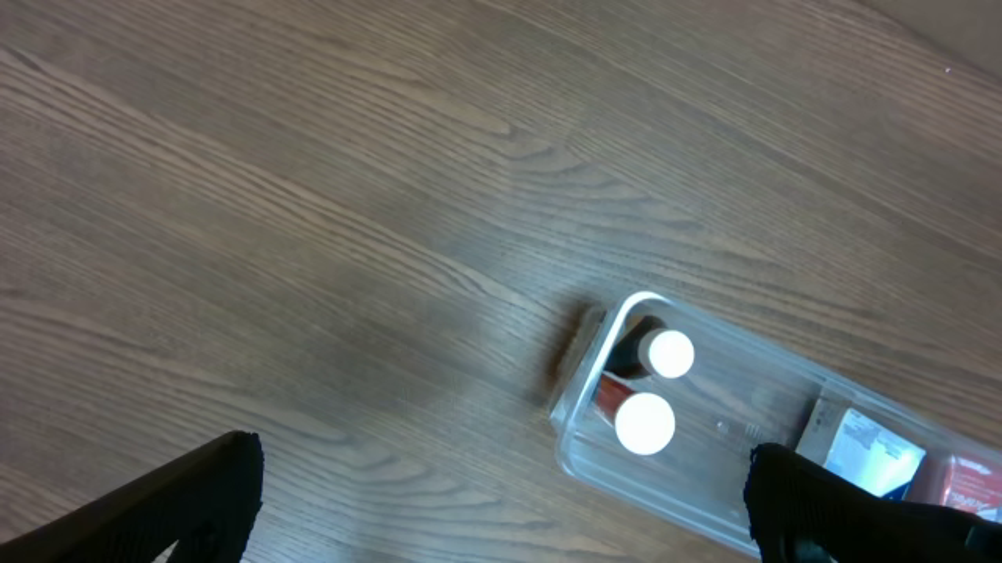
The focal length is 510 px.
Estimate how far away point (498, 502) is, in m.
0.413
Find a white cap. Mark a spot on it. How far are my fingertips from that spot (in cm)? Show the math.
Where the fingertips would meet: pixel (498, 462), depth ≈ 9.5 cm
White cap: pixel (645, 415), depth ≈ 28.4 cm
Forward = object depth - fingertip depth = 28.4 - 9.5 = 18.9 cm
Right of the fingertips ≈ 8.0 cm
Down from the fingertips ≈ 4.0 cm
Distance = sqrt(forward^2 + right^2 + down^2) = sqrt(18.9^2 + 8.0^2 + 4.0^2) = 20.9 cm
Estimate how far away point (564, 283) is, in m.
0.424
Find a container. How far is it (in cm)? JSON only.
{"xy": [749, 396], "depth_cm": 44.0}
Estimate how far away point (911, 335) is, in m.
0.461
